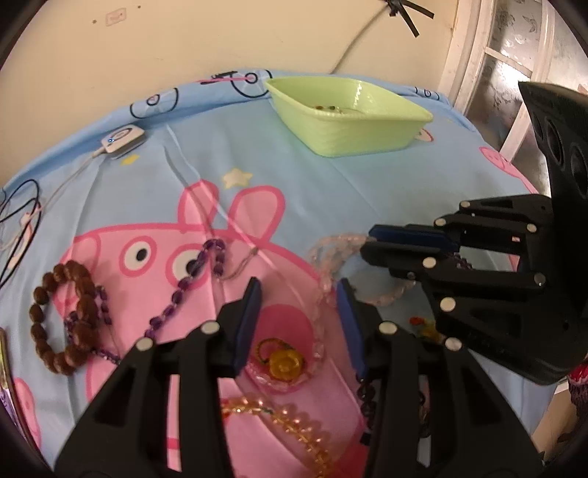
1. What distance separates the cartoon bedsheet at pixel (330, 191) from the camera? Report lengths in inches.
The cartoon bedsheet at pixel (330, 191) sits about 7.3 in away.
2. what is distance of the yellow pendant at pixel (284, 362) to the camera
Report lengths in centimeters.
That's 9.8 cm.
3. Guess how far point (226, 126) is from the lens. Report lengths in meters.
0.252 m, roughly.
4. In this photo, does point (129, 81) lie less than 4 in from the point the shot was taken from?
no
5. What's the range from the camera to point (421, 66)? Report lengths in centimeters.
The camera is 39.6 cm from point (421, 66).
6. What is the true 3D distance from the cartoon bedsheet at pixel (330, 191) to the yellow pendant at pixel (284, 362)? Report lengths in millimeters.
I get 136 mm.
